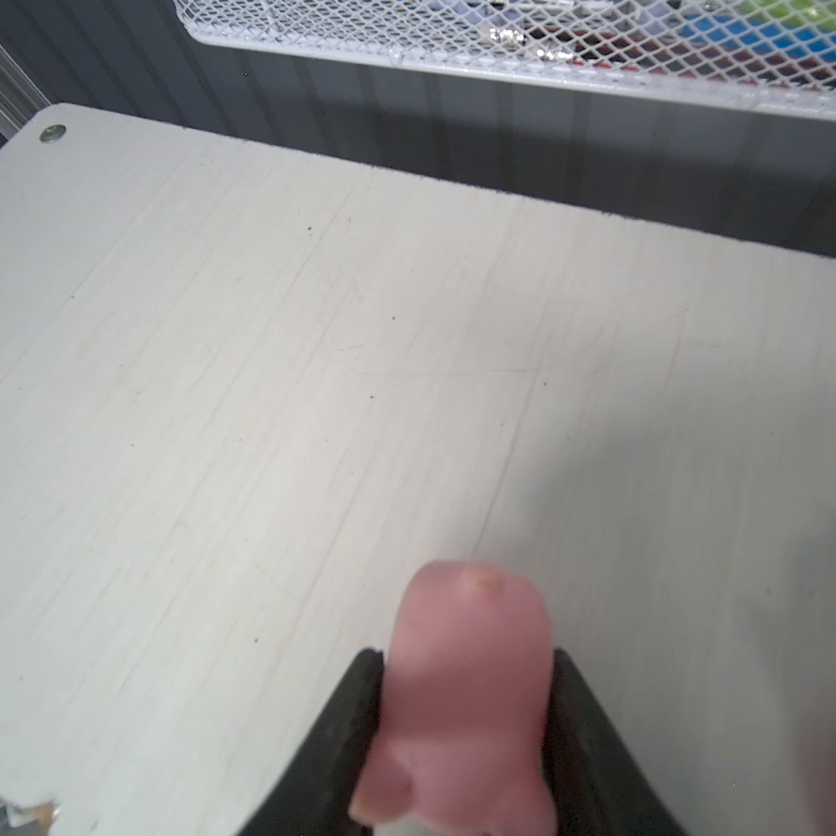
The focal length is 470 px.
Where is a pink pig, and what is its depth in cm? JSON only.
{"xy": [453, 756], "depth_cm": 7.1}
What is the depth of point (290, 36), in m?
0.206
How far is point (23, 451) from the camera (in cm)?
14.4
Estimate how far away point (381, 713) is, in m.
0.081
